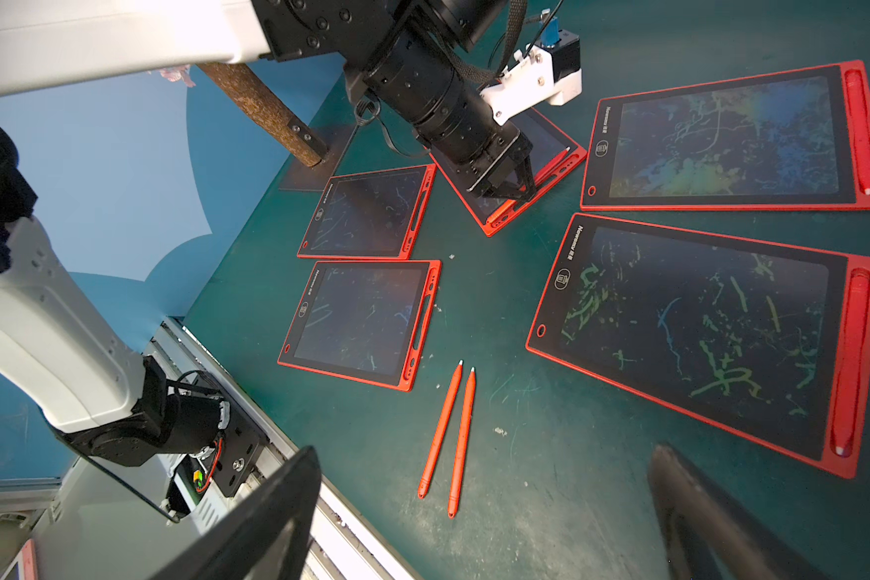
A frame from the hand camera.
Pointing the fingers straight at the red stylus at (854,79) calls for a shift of thirty-three centimetres right and ten centimetres up.
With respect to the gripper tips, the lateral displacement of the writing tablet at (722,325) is nineteen centimetres right.
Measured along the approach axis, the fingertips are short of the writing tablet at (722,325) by sixteen centimetres.
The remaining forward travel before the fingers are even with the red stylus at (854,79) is twenty-eight centimetres.
